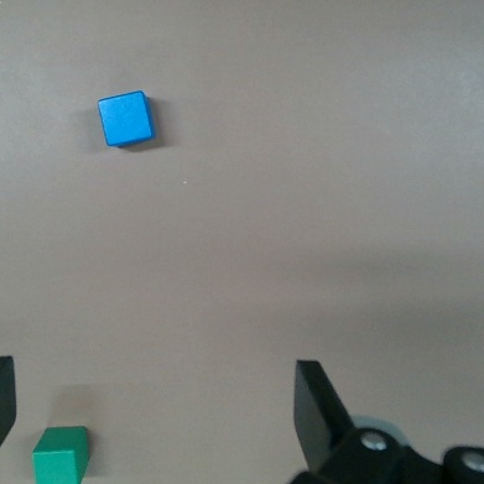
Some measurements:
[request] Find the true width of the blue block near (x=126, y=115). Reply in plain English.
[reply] Maybe 5.0 centimeters.
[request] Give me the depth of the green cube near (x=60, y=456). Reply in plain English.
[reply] The green cube near (x=60, y=456) sits about 55.2 centimeters away.
